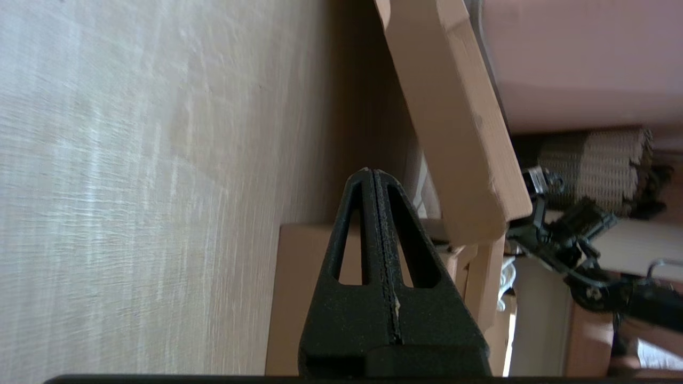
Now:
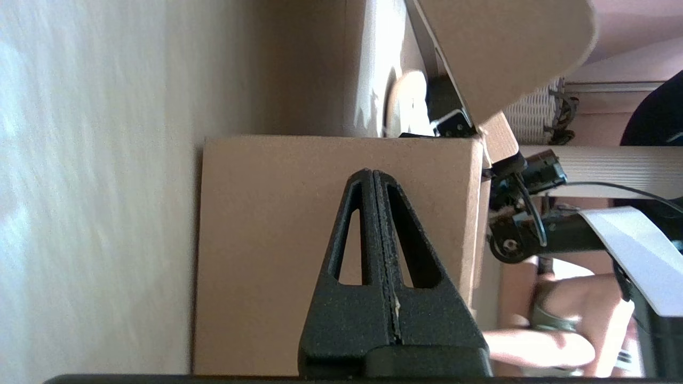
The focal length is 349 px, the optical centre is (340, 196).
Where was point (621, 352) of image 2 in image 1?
out of view
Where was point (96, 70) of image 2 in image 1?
[247, 213]
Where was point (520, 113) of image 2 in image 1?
[596, 184]
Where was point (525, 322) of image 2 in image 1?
out of view
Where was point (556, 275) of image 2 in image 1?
[640, 362]
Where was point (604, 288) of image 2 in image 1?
out of view
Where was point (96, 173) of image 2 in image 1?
[239, 272]
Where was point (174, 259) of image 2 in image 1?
[269, 321]
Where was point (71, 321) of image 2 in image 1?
[218, 357]
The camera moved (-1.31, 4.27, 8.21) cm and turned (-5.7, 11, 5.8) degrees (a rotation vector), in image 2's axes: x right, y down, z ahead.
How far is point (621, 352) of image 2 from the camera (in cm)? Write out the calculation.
Same point in image 1: out of view, so can't triangulate
Depth by eye ≈ 113.8 cm
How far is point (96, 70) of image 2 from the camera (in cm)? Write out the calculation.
Same point in image 1: (247, 213)
Lens distortion: small
Without the rotation = (247, 213) rotated by (5.7, -11, -5.8) degrees = (171, 192)
Shift in y = 192 - 70 = 122 px
Pixels from centre = 192 - 196 = -4 px
Depth = (focal length * move down - pixels from centre * move ahead) / shift = (349 * 4.27 - (-4) * 8.21) / 122 = (1490.23 - (-32.84)) / 122 = 1523.07 / 122 = 12.5 cm
